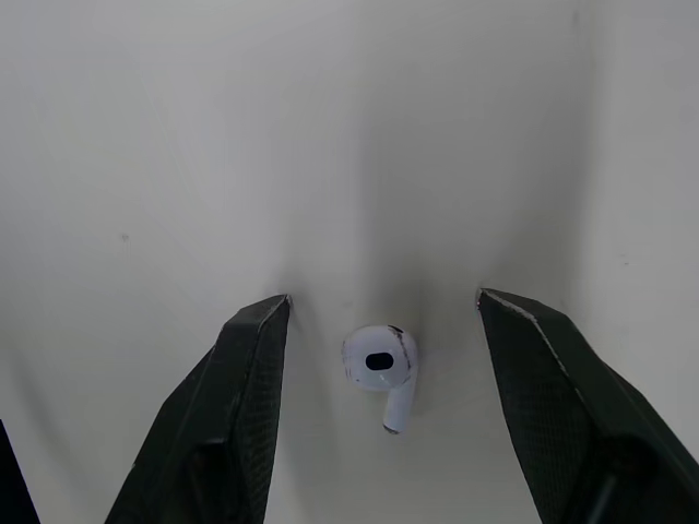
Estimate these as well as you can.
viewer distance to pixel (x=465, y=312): 0.102 meters.
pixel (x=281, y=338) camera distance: 0.091 meters.
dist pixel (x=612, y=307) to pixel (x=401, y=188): 0.059 meters.
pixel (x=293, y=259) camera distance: 0.102 meters.
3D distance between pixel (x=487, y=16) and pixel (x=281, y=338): 0.078 meters.
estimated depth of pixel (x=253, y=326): 0.077 meters.
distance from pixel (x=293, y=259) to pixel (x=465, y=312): 0.043 meters.
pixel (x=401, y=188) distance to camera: 0.095 meters.
